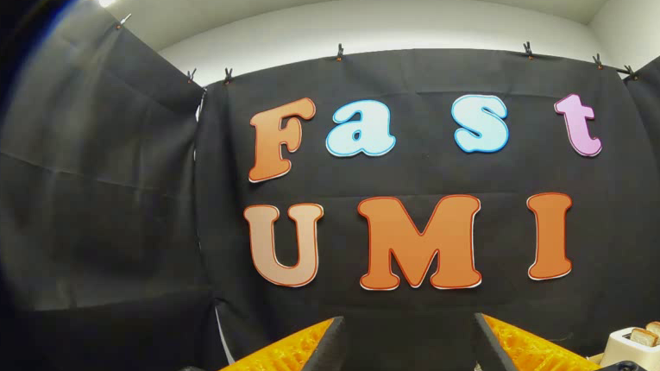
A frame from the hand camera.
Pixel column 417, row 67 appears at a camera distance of 88.0 cm.
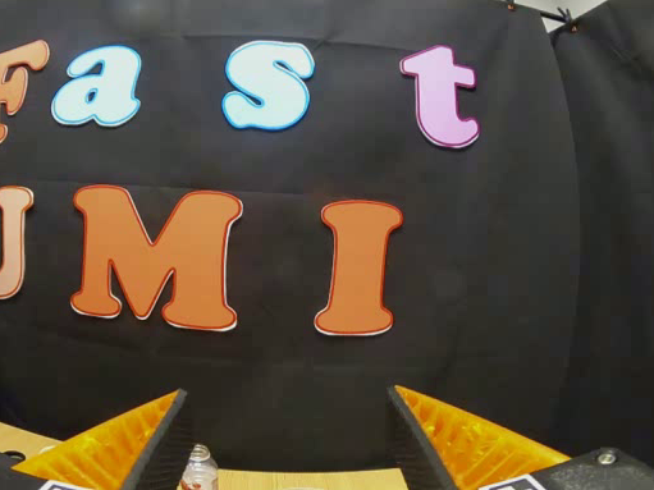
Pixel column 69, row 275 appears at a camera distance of 74.4 cm.
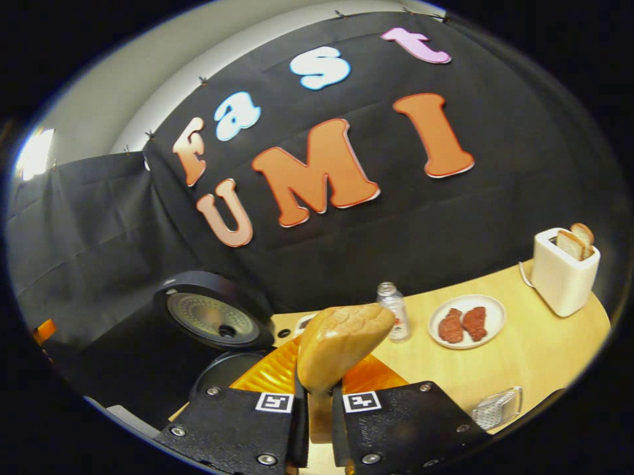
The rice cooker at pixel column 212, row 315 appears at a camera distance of 36.7 cm.
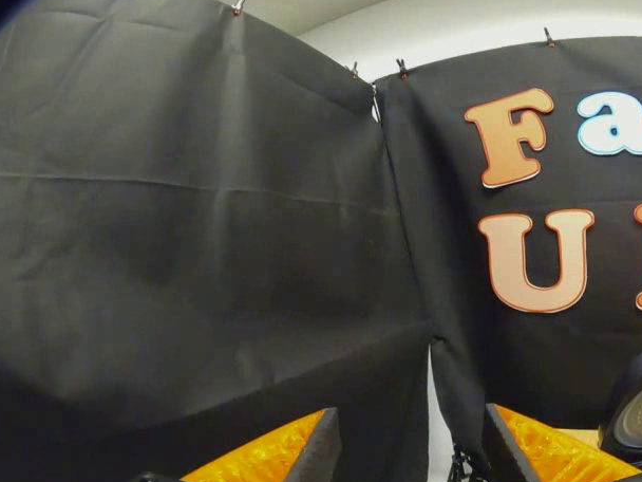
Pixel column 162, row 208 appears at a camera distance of 47.8 cm.
